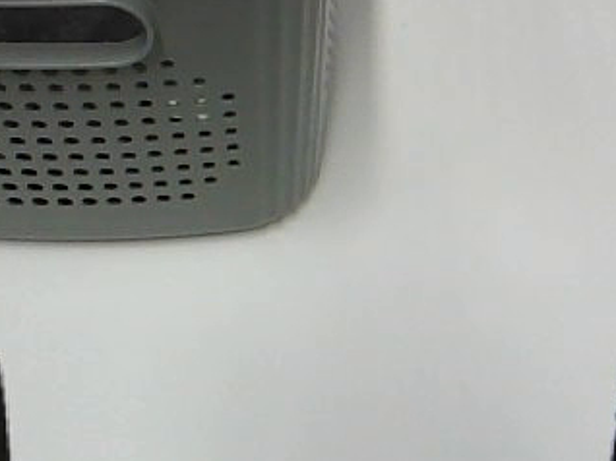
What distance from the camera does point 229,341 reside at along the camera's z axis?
16.07 inches

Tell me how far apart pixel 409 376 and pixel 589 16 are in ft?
0.826

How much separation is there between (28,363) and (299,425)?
0.379 feet

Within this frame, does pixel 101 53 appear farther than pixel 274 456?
No

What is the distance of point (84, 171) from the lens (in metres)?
0.389

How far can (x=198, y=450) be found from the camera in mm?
380

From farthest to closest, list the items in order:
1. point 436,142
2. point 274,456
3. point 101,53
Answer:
point 436,142 > point 274,456 > point 101,53

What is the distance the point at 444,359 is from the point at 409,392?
0.022 meters

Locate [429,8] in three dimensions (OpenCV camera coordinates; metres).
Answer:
(0.069, -0.126, 0.534)

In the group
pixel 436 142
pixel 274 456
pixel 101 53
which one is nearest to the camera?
pixel 101 53

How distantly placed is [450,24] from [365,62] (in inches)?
2.29

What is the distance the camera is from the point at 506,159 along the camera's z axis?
1.538ft

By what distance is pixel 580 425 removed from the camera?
1.273ft

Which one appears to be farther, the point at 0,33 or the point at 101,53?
the point at 0,33

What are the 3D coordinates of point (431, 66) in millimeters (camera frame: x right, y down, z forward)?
(66, -88, 506)

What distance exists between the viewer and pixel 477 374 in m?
0.400

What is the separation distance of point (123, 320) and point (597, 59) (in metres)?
0.286

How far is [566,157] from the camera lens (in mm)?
470

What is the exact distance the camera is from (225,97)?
1.176ft

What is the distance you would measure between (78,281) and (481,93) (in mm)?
225

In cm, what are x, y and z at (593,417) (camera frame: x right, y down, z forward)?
(11.4, 7.4, 39.0)

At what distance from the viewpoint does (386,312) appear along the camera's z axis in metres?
0.417

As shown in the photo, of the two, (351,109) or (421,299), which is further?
(351,109)
